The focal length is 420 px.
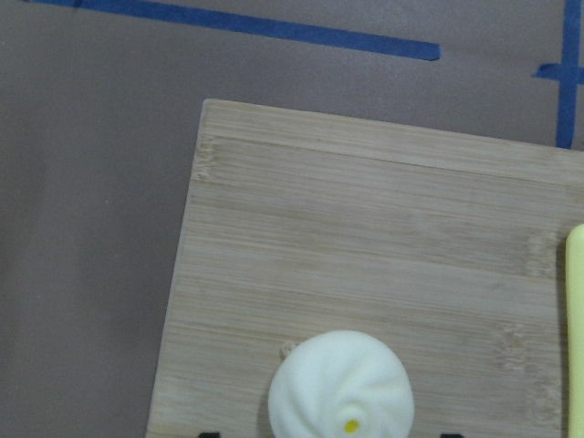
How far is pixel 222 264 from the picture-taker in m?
0.20

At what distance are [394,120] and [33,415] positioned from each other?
8.96 inches

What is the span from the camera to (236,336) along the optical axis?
0.19m

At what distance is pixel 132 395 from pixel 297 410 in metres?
0.09

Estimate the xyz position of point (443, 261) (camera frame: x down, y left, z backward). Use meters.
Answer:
(0.021, -0.071, -0.198)

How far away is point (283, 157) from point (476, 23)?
0.430ft

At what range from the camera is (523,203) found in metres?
0.20

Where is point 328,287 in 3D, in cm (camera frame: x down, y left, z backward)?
(3.3, -1.6, -19.5)

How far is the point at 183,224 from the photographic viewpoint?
0.20 m

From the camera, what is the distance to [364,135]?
0.20 m

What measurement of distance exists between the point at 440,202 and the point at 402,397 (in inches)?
3.54

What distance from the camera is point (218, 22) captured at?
0.22m

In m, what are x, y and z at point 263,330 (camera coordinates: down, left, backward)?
(0.051, 0.014, -0.192)

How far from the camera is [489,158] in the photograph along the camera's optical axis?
20.5 cm

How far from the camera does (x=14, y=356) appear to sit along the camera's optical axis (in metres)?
0.20

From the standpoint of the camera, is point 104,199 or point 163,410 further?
point 104,199

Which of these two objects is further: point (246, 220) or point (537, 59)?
point (537, 59)

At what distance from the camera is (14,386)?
0.20m

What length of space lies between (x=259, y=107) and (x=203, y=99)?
3.3 centimetres

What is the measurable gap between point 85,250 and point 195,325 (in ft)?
0.23
